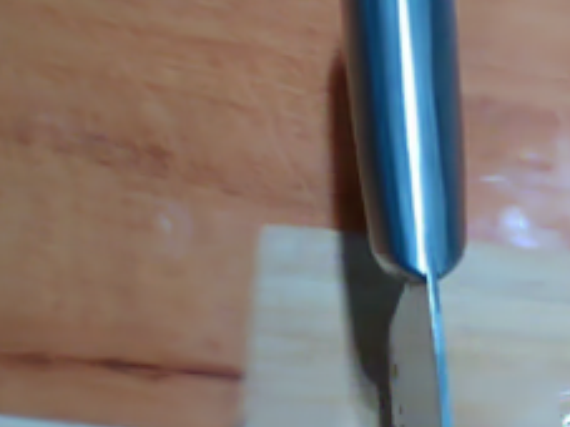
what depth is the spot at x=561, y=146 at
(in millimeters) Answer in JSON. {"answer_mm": 372}
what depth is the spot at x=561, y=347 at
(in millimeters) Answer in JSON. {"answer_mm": 342}
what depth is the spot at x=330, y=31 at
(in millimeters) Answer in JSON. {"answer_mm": 392}
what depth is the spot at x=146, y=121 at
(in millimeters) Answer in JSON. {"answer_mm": 394}
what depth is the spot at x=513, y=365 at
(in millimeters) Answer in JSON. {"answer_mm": 342}
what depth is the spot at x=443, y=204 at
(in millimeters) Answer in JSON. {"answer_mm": 221}
